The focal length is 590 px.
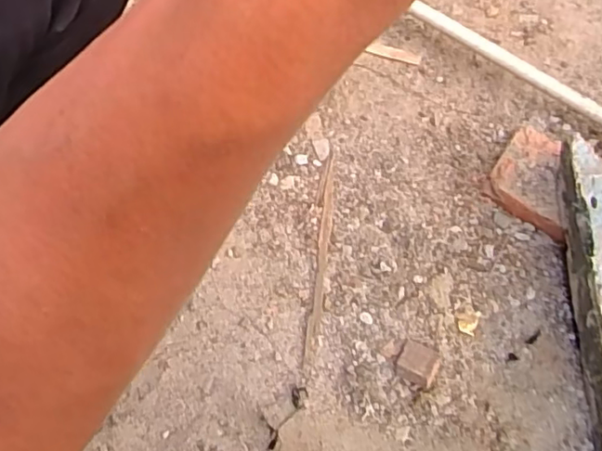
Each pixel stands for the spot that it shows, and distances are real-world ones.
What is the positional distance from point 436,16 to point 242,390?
0.426 m

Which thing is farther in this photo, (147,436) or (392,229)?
(392,229)

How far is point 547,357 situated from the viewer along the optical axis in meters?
0.518

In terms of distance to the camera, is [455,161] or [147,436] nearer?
[147,436]

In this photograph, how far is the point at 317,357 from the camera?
53.5 centimetres

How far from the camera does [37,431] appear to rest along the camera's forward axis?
0.155 m

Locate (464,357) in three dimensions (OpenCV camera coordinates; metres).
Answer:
(0.147, 0.119, 0.530)

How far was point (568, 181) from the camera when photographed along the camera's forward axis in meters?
0.524

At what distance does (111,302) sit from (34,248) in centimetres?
2.2

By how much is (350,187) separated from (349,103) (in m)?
0.100

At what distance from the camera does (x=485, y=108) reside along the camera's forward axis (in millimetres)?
627

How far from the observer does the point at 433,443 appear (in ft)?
1.634

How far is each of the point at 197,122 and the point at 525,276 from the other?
1.664 ft

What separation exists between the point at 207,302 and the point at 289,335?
0.083 meters

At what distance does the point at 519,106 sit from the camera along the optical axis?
2.056ft

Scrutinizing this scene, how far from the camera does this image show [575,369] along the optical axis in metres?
0.510

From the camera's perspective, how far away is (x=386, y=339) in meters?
0.537

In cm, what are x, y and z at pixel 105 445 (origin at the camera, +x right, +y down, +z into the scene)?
(-17.4, 19.6, 52.4)

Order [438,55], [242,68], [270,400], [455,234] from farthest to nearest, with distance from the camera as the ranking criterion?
[438,55] > [455,234] > [270,400] > [242,68]

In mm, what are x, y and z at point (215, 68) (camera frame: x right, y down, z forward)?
(-16, -29, 109)

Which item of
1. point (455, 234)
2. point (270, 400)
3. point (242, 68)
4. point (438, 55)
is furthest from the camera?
point (438, 55)
